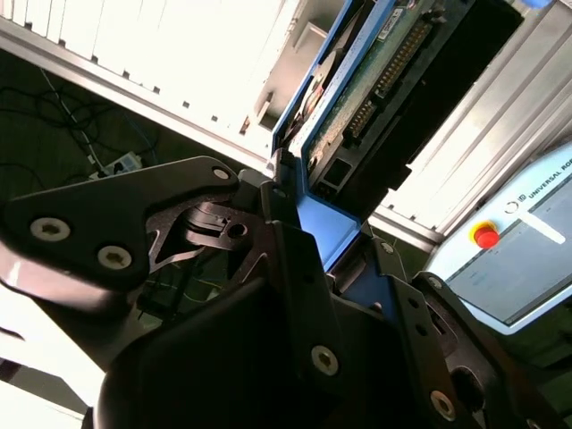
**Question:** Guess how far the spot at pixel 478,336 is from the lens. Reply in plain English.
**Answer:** The camera is 4.1 in from the spot at pixel 478,336.

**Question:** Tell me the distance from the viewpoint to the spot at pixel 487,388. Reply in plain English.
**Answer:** I'd estimate 3.7 in.

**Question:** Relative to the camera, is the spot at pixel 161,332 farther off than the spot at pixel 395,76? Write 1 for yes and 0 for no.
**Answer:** 0

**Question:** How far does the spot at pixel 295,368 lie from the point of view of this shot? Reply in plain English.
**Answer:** The spot at pixel 295,368 sits about 2.5 in away.

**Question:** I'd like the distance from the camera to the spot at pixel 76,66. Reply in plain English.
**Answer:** Roughly 17.3 in.

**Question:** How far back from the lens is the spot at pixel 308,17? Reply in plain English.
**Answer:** Depth: 15.5 in.

